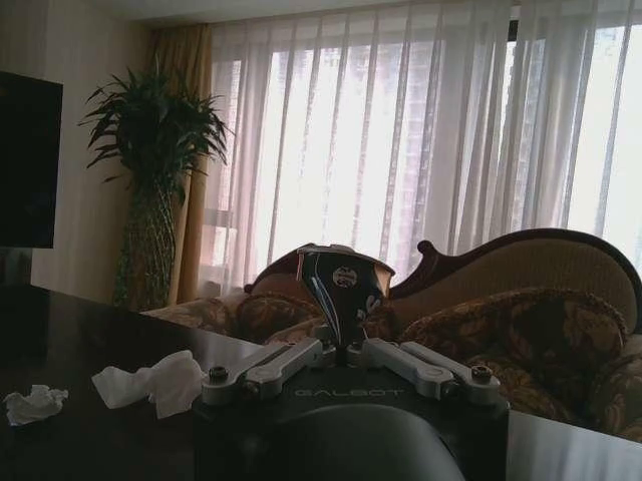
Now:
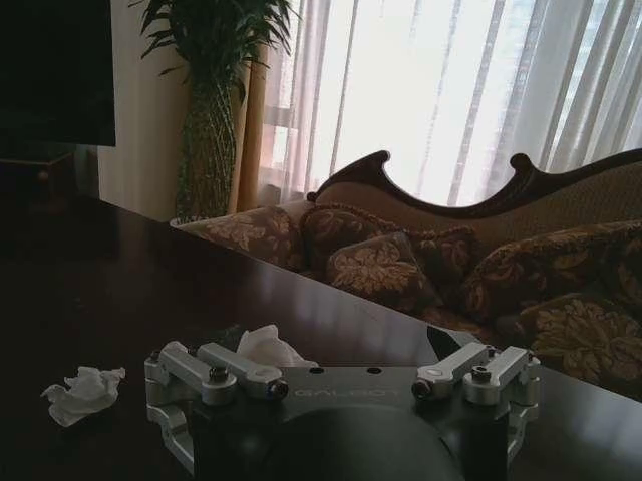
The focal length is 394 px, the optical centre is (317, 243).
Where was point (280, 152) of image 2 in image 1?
[219, 251]
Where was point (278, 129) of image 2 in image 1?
[217, 229]
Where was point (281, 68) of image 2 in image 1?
[219, 176]
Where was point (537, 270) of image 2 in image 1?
[447, 338]
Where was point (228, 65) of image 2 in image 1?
[169, 173]
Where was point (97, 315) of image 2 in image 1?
[41, 366]
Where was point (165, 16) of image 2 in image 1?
[112, 133]
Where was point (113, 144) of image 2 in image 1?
[50, 245]
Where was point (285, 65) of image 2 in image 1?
[222, 173]
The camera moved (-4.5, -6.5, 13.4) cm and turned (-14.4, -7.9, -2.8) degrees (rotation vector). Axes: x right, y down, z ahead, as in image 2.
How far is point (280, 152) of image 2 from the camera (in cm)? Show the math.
Same point in image 1: (219, 251)
Lens distortion: small
Without the rotation = (219, 251) rotated by (14.4, 7.9, 2.8) degrees = (276, 148)
Parallax in x = 276 - 280 = -4 px, too small to triangulate
Estimated depth ≈ 267.2 cm
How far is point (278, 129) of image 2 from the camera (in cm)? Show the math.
Same point in image 1: (217, 229)
Lens distortion: small
Without the rotation = (217, 229) rotated by (14.4, 7.9, 2.8) degrees = (274, 125)
Parallax in x = 274 - 278 = -4 px, too small to triangulate
Estimated depth ≈ 264.7 cm
